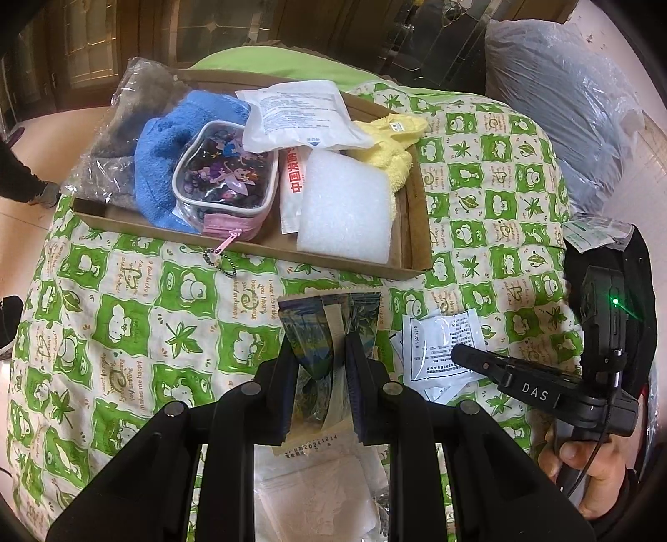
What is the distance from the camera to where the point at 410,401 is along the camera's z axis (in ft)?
0.23

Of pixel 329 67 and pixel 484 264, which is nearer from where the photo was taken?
pixel 484 264

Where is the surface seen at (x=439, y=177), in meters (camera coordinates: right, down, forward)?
(0.143, -0.117, 0.275)

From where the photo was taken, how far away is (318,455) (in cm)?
14.8

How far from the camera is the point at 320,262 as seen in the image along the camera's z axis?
19.8 centimetres

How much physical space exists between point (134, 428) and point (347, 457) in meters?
0.15

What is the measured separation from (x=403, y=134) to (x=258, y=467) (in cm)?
31.4

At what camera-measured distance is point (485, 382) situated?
19.6 cm

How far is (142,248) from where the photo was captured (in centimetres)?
16.7

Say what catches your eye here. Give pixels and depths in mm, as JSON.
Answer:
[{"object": "cartoon pouch", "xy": [225, 175], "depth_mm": 159}, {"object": "blue towel", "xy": [159, 167], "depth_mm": 142}, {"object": "blue-green printed packet", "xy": [329, 325], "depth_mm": 113}, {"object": "cardboard tray", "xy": [419, 234], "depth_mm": 221}, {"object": "yellow cloth", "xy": [388, 146], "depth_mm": 208}]

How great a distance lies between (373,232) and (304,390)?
0.12 metres

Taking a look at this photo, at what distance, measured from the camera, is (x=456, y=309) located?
0.24 metres

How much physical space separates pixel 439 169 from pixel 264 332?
27.0 centimetres

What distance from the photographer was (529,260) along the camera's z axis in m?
0.23

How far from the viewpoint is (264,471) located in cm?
12.9

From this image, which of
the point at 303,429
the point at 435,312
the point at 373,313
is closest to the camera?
the point at 303,429

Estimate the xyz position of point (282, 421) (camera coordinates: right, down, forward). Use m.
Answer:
(-0.012, 0.046, 0.070)

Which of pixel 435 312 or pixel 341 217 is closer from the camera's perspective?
pixel 341 217
